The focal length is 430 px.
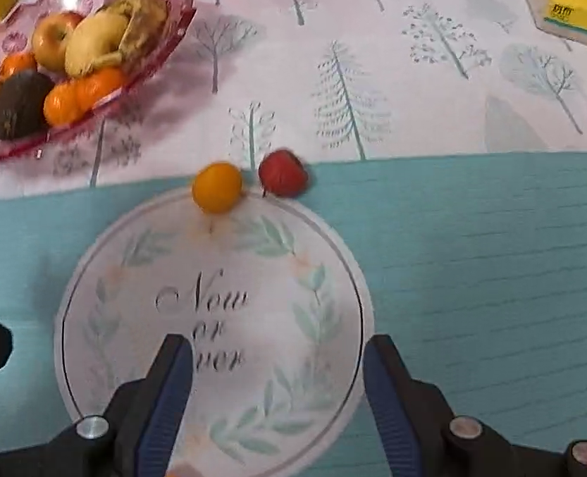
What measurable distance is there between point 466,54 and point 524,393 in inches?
12.17

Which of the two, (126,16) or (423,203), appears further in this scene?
(126,16)

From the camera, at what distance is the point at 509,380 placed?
0.744 feet

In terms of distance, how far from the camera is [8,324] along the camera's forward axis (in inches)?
10.10

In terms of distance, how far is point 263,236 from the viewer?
0.925 ft

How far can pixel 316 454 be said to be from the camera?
0.215 meters

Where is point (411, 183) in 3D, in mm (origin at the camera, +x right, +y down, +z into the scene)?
(84, -39, 297)

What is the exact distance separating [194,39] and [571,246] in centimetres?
38.7

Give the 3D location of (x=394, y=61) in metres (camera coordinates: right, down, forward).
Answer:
(0.094, -0.161, 0.363)

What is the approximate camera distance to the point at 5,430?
22.0 centimetres

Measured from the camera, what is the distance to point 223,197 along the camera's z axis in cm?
27.6

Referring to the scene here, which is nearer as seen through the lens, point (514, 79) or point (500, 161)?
point (500, 161)

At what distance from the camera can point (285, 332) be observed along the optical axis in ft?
0.822

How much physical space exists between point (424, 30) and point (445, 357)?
1.050ft

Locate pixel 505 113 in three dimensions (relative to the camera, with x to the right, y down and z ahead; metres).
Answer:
(0.184, -0.107, 0.328)

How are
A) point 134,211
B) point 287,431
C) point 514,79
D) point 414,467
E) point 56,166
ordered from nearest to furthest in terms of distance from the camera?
point 414,467, point 287,431, point 134,211, point 56,166, point 514,79

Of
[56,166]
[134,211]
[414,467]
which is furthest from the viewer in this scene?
[56,166]

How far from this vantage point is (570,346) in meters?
0.232

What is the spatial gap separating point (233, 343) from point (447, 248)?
0.149 meters

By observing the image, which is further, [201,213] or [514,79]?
[514,79]

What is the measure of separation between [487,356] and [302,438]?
0.119m

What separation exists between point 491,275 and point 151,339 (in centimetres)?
22.0

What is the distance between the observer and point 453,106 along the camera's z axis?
1.093 feet
